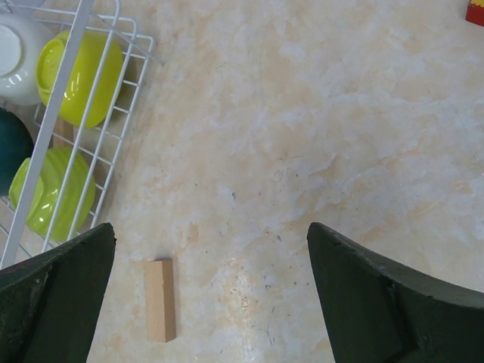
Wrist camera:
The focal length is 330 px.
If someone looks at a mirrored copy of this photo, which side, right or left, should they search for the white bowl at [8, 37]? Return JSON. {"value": "right"}
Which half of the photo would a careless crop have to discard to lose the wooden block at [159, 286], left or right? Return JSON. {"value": "left"}
